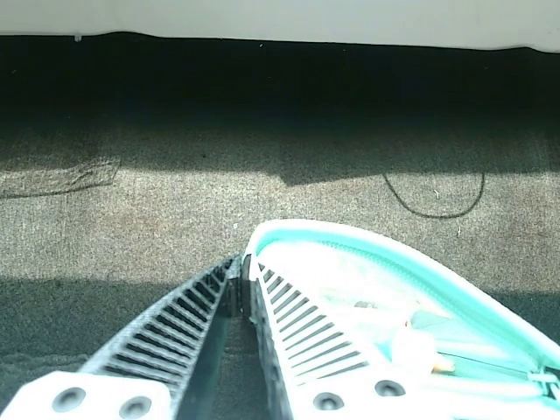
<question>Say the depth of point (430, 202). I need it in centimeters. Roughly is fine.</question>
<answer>The camera is separated from point (430, 202) by 26 centimeters.</answer>
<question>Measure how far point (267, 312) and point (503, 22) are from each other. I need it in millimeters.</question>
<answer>The segment joining point (267, 312) and point (503, 22) has a length of 221 millimeters.</answer>
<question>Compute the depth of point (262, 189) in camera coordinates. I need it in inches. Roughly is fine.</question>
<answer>The z-distance from the camera to point (262, 189) is 10 inches.</answer>
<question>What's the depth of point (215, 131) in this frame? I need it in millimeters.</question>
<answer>The distance between the lens and point (215, 131) is 256 millimeters.</answer>
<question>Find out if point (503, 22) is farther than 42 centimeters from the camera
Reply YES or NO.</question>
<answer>NO</answer>
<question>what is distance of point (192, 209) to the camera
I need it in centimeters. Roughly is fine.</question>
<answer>Seen from the camera, point (192, 209) lies at a depth of 25 centimeters.</answer>
